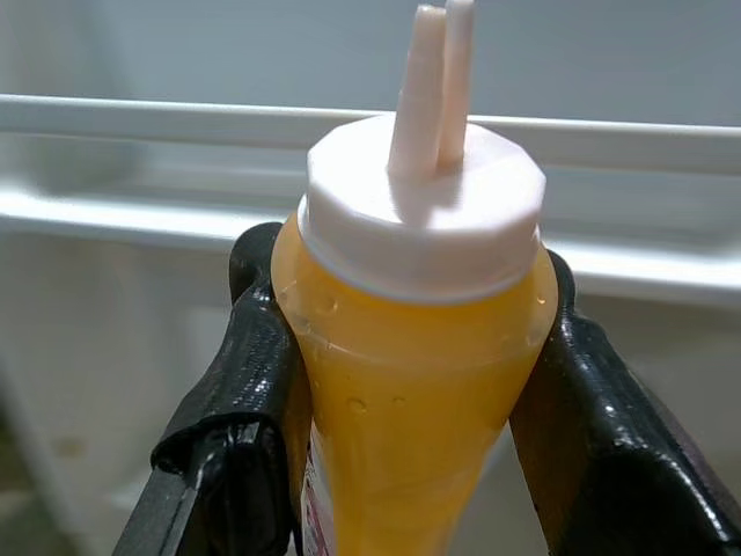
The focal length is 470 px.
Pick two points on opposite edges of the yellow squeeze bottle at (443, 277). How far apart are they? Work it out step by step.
Real size ≈ 4.1 cm
Endpoints: (276, 296), (550, 266)
Size in the image = √((550 - 276)² + (296 - 266)²) = 276 px
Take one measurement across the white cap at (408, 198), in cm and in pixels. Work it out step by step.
Real size ≈ 3.4 cm
Endpoints: (319, 140), (524, 275)
Size in the image = √((524 - 319)² + (275 - 140)²) = 245 px
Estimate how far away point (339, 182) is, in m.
0.060
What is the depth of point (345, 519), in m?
0.094
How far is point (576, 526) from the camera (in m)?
0.063
